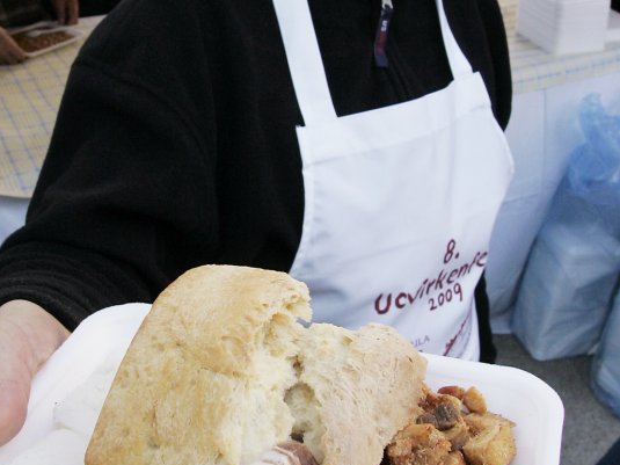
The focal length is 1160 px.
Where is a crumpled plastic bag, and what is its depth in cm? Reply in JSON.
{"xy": [578, 242], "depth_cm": 249.4}
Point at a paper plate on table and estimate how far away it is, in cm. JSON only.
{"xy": [44, 37], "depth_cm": 258.0}
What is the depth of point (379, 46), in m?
1.659
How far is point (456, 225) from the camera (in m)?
1.721
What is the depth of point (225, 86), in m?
1.581
